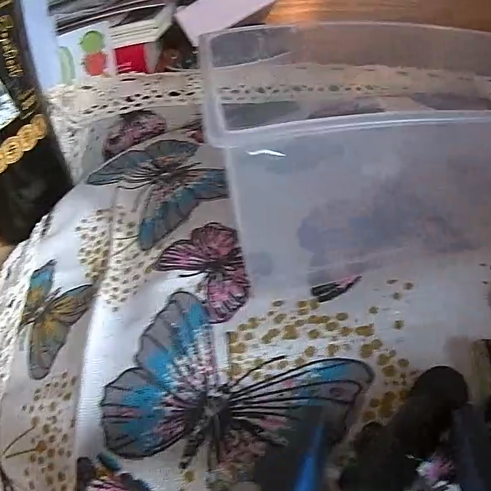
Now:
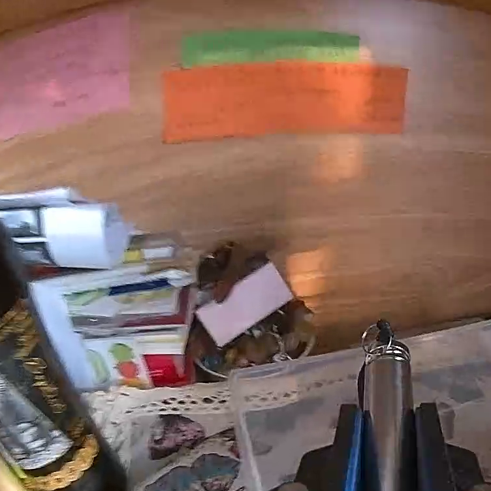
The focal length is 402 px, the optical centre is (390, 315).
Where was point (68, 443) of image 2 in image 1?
[14, 112]
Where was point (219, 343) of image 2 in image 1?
[195, 43]
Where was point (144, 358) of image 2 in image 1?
[115, 51]
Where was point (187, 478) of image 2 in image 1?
[137, 159]
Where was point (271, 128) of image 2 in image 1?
out of view
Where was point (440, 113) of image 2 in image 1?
out of view
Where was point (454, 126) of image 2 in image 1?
out of view
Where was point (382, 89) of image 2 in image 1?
out of view
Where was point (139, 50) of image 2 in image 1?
out of view
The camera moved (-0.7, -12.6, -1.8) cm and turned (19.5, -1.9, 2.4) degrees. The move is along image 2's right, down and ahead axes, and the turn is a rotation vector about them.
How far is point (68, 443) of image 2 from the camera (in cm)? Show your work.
Match in image 1: (14, 112)
Lens distortion: too large to triangulate
Depth ≈ 16.8 cm
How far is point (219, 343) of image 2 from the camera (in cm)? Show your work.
Match in image 1: (195, 43)
Lens distortion: too large to triangulate
Depth ≈ 28.5 cm
